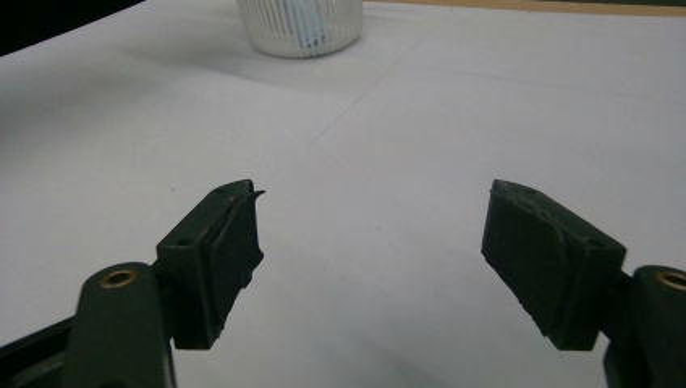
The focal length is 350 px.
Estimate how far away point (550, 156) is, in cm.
20.6
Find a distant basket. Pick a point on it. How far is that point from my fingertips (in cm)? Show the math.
Where the fingertips would meet: at (370, 214), depth ~ 11.2 cm
Distant basket: at (298, 26), depth ~ 31.3 cm
Ahead = object depth - fingertip depth = 31.3 - 11.2 = 20.1 cm
Right of the fingertips ~ -4.8 cm
Down from the fingertips ~ -15.6 cm
Straight-line distance = sqrt(ahead**2 + right**2 + down**2) = sqrt(20.1**2 + (-4.8)**2 + (-15.6)**2) = 25.9 cm
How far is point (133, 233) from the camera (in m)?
0.20
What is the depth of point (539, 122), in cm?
23.0
